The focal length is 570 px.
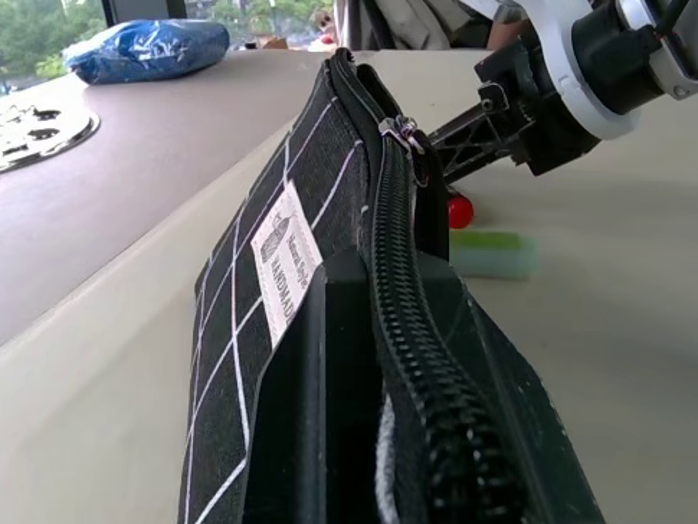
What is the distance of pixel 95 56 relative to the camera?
621mm

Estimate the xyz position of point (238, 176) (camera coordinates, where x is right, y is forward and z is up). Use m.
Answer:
(-0.075, 0.386, 0.059)

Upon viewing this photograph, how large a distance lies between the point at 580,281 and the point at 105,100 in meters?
0.514

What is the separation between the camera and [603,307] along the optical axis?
0.811 feet

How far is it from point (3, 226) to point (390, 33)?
38.06 inches

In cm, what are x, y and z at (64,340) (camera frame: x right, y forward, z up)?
(-12.3, 24.5, -3.4)

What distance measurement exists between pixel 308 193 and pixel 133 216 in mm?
226

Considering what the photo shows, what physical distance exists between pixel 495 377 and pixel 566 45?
0.216 m

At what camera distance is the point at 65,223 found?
0.344m

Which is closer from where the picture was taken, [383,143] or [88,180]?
[383,143]

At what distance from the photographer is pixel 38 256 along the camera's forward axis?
31.0cm

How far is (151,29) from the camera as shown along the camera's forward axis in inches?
24.53

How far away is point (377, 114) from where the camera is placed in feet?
0.476

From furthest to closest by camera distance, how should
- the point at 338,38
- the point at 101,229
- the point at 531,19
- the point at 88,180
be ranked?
the point at 338,38, the point at 88,180, the point at 101,229, the point at 531,19

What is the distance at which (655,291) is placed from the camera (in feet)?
0.833

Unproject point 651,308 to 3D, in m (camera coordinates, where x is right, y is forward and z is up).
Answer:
(0.128, 0.244, -0.020)

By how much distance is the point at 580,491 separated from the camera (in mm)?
63

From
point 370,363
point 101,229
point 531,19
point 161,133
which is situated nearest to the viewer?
point 370,363

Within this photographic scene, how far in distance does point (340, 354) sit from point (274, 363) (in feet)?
0.037

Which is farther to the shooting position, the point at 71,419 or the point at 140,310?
the point at 140,310

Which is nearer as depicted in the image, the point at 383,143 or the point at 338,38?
the point at 383,143

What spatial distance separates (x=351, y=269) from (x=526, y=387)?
0.028 m

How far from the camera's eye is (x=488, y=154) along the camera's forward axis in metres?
0.287
